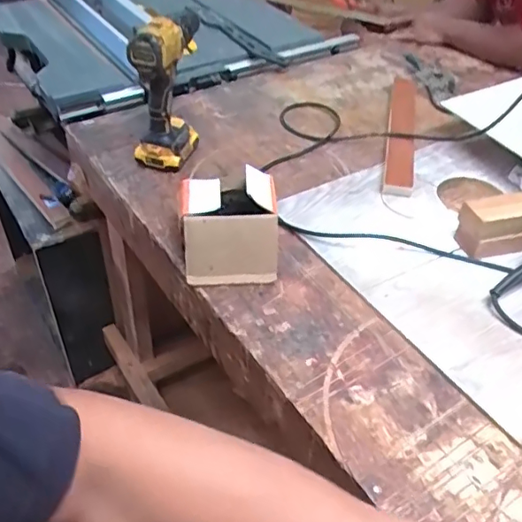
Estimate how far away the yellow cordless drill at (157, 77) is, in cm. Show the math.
Edge pixels: (162, 16), (161, 170)
Physical size ~ 25.2 cm
Apparent size = sqrt((162 - 161)**2 + (170 - 16)**2) = 154 px
Focal length ~ 560 px
Depth = focal length * physical size / apparent size = 560 * 25.2 / 154 = 91.6 cm
